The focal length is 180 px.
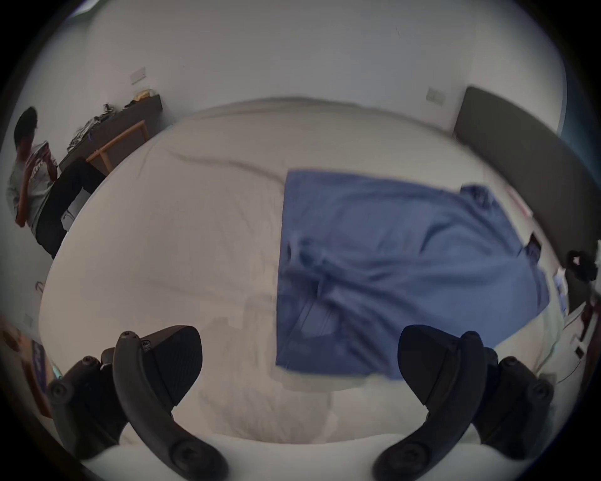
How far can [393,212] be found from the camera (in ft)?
0.879

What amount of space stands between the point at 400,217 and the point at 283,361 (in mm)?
263

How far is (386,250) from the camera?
0.722ft

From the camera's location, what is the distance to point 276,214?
25.9 cm

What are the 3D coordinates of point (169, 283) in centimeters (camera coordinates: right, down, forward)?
(-16.7, 5.4, 18.3)

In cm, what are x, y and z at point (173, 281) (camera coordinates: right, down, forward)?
(-16.2, 5.1, 18.6)

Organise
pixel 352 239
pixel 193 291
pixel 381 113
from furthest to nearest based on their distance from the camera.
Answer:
pixel 381 113 > pixel 352 239 > pixel 193 291

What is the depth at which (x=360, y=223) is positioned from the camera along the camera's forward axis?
0.251 metres

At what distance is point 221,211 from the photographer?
26.2 cm

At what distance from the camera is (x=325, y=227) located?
244 millimetres

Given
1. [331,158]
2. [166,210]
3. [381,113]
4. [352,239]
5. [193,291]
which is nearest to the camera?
[193,291]

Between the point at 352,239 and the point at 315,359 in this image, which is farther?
the point at 352,239

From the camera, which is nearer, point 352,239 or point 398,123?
point 352,239

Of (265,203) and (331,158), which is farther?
(331,158)

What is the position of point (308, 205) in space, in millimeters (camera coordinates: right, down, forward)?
(12, -55, 272)

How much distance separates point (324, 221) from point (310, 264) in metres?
0.075

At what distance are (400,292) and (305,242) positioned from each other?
0.436 ft

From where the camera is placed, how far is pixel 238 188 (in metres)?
0.298

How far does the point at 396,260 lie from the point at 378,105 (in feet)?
4.046

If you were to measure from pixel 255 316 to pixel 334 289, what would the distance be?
88 millimetres

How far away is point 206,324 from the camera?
158 millimetres

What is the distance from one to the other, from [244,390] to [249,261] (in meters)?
0.142

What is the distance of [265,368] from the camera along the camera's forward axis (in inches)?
5.35
